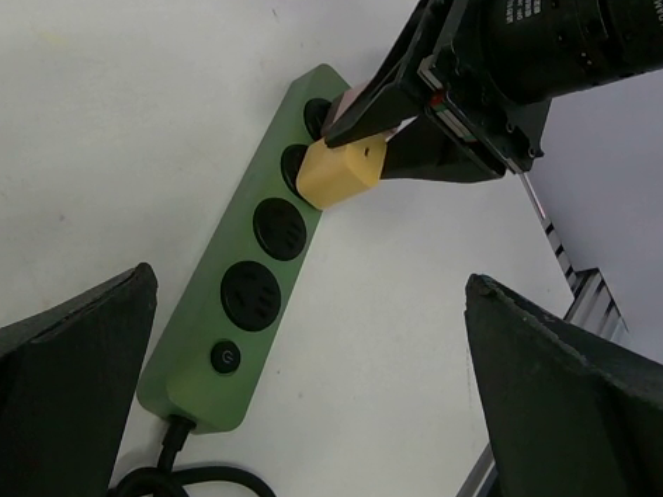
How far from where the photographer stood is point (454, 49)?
229 mm

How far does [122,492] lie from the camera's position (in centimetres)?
23.7

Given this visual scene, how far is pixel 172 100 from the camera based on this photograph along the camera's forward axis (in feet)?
1.034

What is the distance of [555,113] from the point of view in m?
0.643

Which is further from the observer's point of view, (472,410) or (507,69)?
(472,410)

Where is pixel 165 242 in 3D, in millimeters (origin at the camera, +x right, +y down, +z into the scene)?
(-88, -4, 291)

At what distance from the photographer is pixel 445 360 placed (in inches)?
17.09

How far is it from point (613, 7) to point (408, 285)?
26.0 centimetres

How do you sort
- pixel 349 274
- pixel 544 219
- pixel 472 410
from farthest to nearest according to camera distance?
1. pixel 544 219
2. pixel 472 410
3. pixel 349 274

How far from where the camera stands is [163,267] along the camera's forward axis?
287 millimetres

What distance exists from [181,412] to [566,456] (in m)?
0.197

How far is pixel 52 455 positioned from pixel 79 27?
257mm

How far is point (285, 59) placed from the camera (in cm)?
39.1

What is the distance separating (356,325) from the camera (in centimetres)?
37.5

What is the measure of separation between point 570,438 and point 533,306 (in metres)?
0.037

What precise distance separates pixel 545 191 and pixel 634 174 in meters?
0.103

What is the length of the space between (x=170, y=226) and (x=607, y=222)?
21.99 inches

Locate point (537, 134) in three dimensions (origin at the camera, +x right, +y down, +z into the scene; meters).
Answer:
(0.101, -0.056, 0.267)

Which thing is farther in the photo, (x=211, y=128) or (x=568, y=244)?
(x=568, y=244)

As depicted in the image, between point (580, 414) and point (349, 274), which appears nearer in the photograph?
point (580, 414)

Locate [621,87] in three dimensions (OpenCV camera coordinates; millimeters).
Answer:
(319, -177, 591)

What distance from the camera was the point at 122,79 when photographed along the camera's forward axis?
0.970 feet

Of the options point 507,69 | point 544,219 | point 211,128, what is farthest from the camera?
point 544,219
